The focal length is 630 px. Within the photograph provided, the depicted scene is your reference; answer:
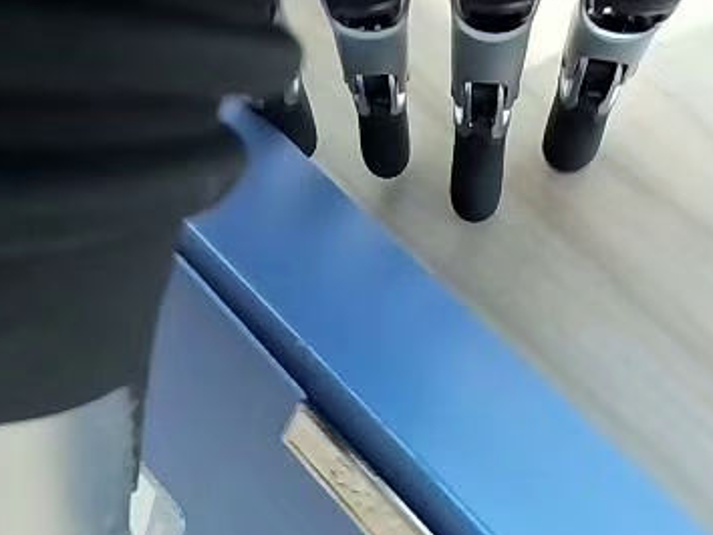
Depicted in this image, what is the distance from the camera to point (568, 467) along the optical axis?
0.12 m

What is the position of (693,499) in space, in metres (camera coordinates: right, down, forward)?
(0.099, 0.069, 0.188)

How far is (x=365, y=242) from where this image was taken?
0.441 ft

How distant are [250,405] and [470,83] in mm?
89

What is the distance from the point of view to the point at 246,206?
5.20 inches

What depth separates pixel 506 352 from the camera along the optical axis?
0.13 metres

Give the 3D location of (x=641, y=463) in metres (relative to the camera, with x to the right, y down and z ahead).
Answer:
(0.086, 0.060, 0.194)

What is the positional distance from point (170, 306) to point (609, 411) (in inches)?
5.45

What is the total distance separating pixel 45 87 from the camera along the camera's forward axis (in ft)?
0.16

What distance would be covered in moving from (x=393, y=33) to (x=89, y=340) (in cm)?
10.3

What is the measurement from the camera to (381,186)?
23.0cm

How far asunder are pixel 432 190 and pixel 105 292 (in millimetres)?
173

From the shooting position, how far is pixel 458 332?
0.419ft

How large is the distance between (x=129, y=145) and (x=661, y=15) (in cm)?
10.5

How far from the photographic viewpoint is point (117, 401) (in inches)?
2.84

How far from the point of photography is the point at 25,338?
60 mm

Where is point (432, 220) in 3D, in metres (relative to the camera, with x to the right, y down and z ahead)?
(0.026, -0.016, 0.223)

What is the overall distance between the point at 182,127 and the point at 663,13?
0.320 ft
